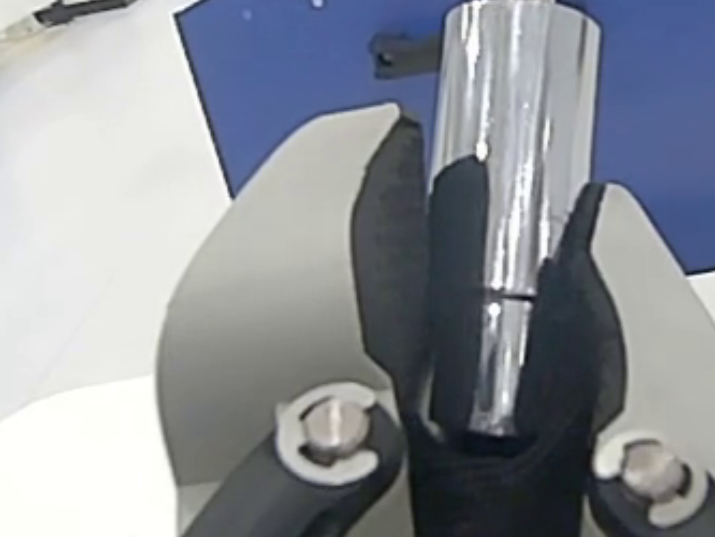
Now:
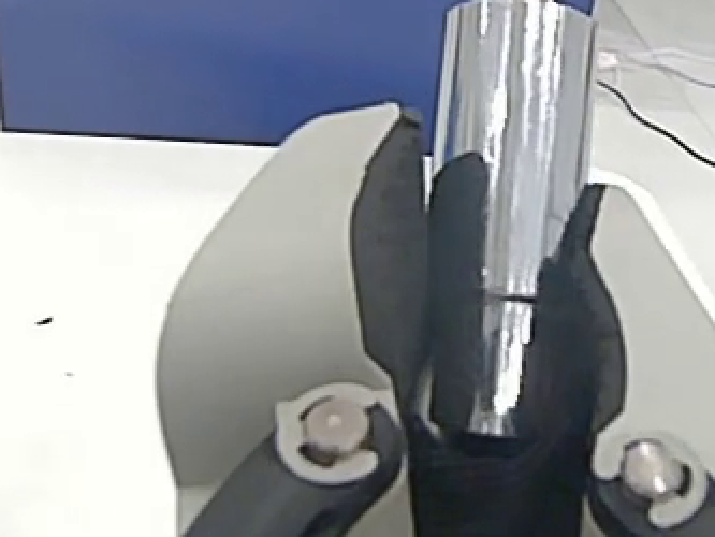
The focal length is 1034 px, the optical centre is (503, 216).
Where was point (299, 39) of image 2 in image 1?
hidden
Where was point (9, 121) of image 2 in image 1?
hidden
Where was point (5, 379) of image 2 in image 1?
out of view
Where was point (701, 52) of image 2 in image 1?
out of view
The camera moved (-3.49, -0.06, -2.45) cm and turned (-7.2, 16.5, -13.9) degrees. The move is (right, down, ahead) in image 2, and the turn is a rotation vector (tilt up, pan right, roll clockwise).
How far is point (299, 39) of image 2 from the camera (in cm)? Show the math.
Match in image 1: hidden, so can't triangulate
Depth ~ 69.2 cm
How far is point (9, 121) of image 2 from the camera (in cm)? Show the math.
Match in image 1: hidden, so can't triangulate
Depth ~ 71.6 cm
